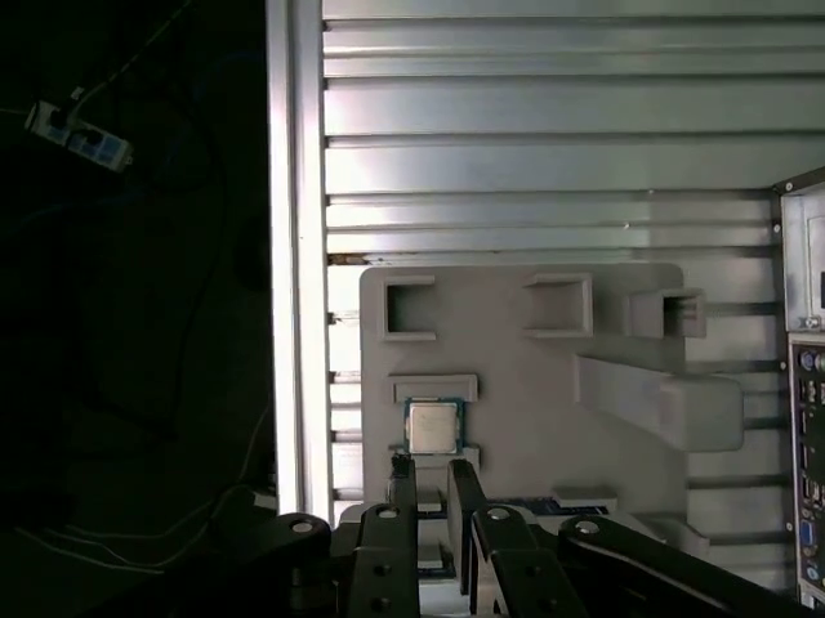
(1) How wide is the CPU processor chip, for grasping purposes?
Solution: 3.5 cm
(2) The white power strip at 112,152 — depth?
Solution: 116.2 cm
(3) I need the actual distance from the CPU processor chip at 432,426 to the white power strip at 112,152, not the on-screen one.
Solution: 117.8 cm
